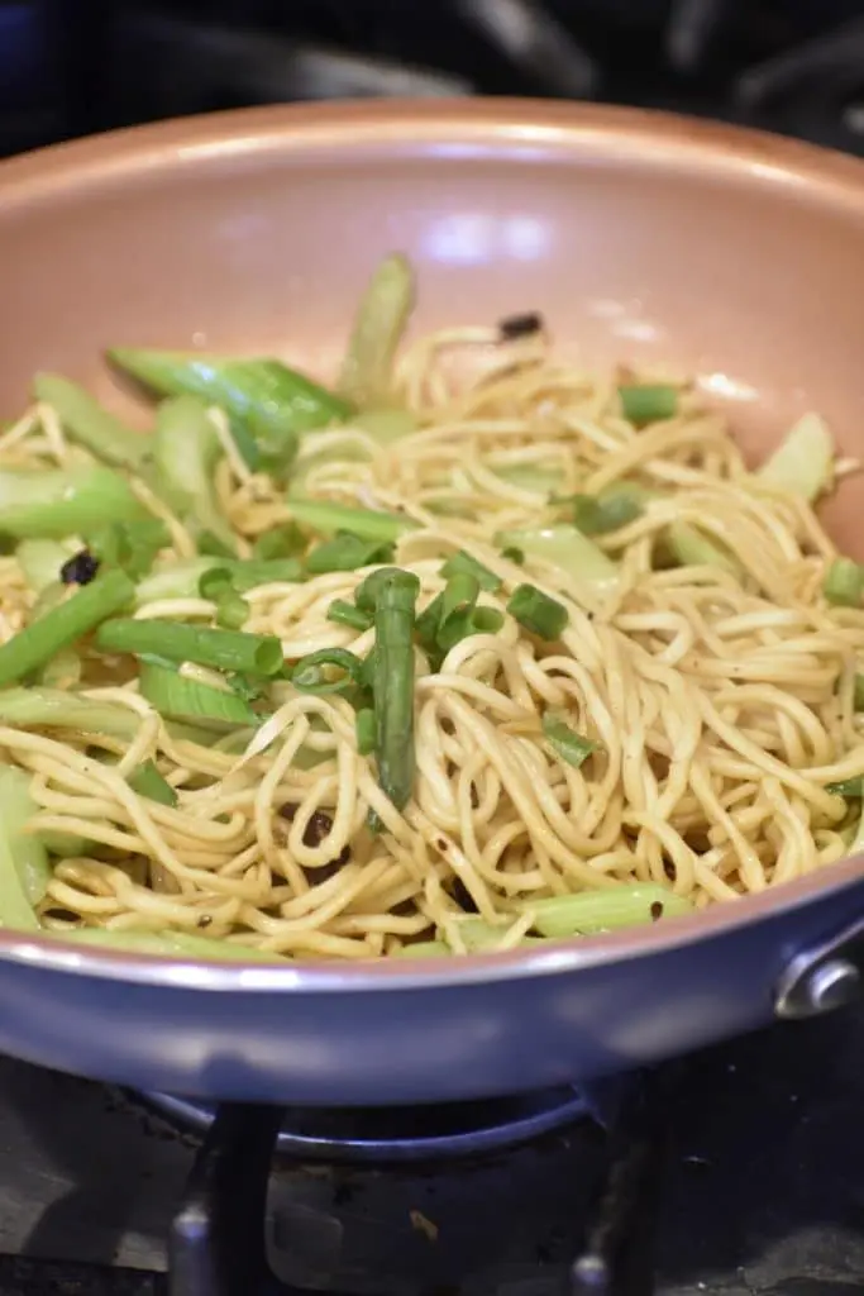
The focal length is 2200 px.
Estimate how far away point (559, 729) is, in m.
0.45
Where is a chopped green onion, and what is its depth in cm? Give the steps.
Pixel: (239, 391)
Endpoints: (108, 353), (343, 420)
Apparent span = √((343 - 108)² + (420 - 353)²) = 244 px
Real span ≈ 6.0 cm
Distance = focal length · real span / apparent span = 2200 · 6.0 / 244 = 54.1 cm
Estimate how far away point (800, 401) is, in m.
0.53
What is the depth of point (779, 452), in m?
0.53
